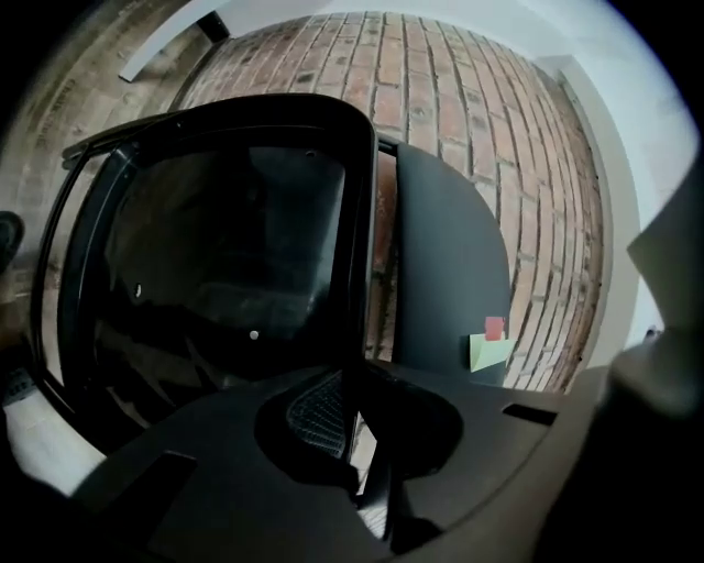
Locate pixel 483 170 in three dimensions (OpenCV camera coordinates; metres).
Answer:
(0.223, -0.182, 0.205)

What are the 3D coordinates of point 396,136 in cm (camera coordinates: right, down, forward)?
(7.3, -22.6, 21.1)

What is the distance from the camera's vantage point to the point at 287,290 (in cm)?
13.9

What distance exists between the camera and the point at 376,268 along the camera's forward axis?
0.236 metres

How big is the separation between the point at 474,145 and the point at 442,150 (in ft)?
0.231

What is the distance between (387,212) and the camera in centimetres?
22.6

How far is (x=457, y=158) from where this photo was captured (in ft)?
0.680

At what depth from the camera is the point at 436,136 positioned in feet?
0.673

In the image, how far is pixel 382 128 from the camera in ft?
0.690

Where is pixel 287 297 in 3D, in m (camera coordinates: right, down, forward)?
(-0.055, 0.016, 0.139)

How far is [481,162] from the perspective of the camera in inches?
8.01

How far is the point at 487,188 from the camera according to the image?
209 millimetres

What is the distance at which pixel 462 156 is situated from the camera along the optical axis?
0.206 metres
